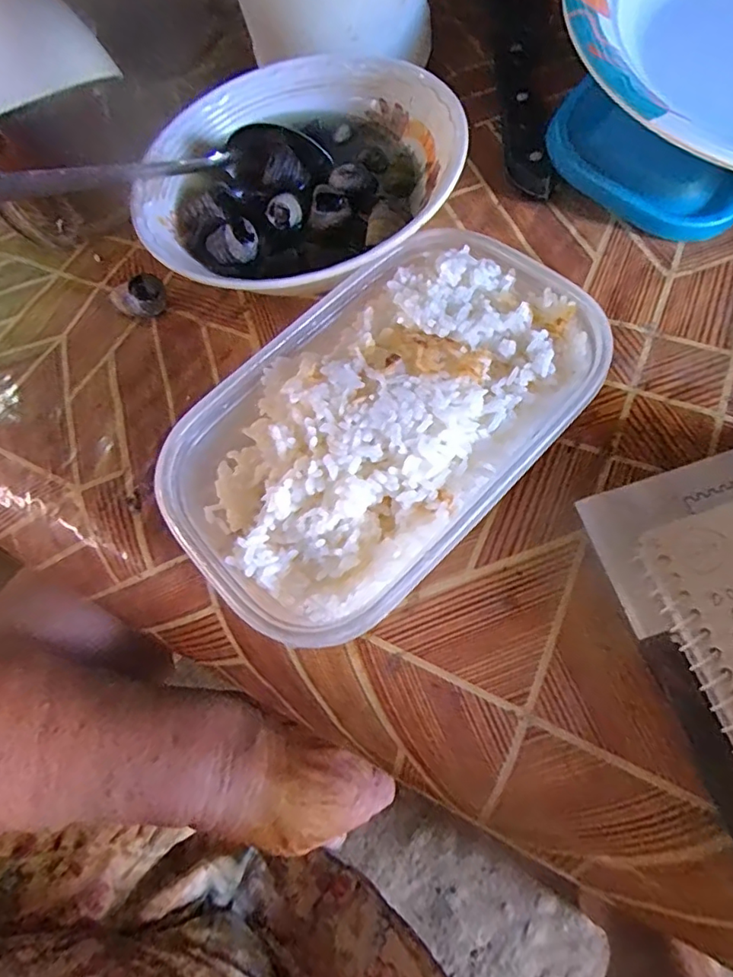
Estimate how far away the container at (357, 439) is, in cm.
21.6
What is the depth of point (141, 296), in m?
0.284
